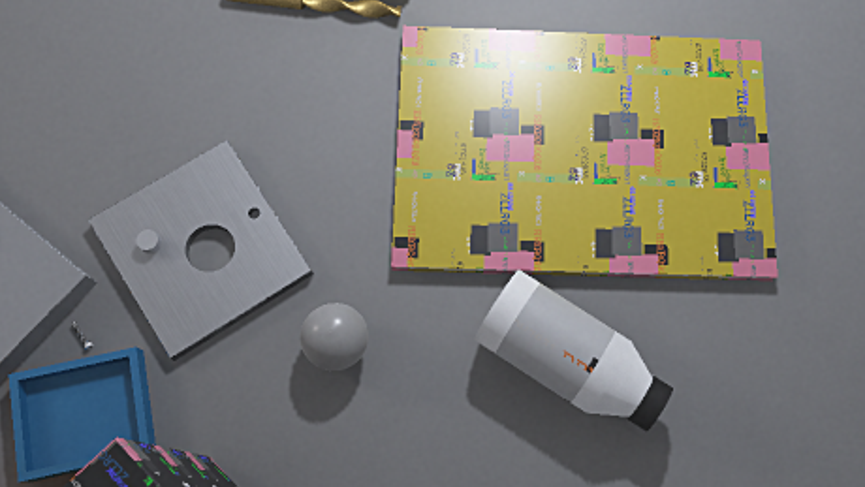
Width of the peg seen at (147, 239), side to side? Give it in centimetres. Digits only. 1.3
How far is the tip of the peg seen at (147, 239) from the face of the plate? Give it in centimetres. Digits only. 0.8
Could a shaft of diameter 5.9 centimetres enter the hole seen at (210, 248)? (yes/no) no
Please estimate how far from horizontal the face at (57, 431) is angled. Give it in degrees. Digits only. 0
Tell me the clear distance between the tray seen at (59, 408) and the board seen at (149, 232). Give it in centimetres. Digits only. 1.2
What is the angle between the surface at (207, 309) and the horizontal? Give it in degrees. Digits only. 0
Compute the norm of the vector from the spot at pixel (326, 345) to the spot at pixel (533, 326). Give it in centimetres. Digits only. 11.9
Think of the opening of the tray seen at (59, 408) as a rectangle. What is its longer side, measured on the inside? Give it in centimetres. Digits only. 6.3
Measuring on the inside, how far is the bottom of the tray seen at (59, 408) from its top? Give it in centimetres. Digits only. 1.0
